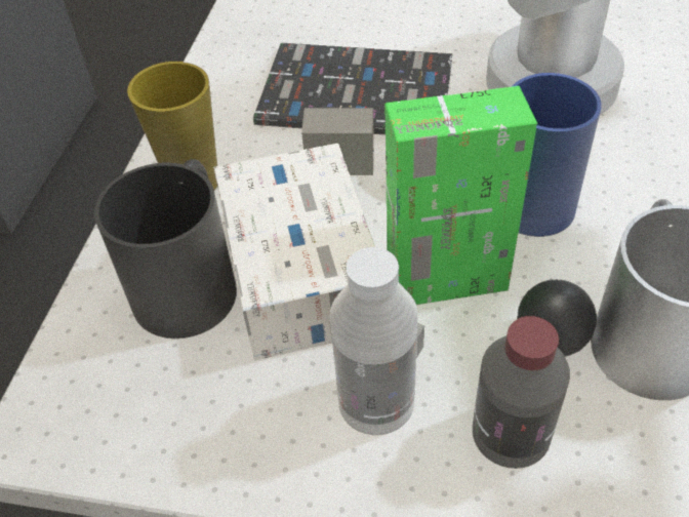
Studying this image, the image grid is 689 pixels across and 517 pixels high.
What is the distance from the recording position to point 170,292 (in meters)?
0.580

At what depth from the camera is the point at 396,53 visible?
836mm

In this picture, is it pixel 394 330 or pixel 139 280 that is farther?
pixel 139 280

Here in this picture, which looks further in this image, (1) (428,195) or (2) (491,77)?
(2) (491,77)

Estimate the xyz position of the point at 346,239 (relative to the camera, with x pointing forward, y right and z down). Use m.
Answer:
(0.596, 0.001, -0.014)

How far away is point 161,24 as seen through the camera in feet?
7.956

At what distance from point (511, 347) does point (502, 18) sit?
0.531 metres

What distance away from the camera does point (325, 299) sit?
1.869 ft

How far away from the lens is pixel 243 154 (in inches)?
29.82

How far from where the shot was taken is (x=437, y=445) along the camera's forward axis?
1.810 feet

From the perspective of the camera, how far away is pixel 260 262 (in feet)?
1.922

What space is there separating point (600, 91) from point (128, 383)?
489mm

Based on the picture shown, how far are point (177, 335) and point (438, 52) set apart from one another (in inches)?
16.26

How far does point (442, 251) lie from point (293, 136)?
0.245m

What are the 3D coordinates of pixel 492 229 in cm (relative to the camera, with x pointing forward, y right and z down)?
(57.7, 10.7, -2.1)

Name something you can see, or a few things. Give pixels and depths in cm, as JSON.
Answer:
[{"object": "box", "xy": [456, 190], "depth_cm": 54.2}, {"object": "book", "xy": [347, 81], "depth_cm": 80.9}, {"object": "mug", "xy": [557, 150], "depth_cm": 60.0}]

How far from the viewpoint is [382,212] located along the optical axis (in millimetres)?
699
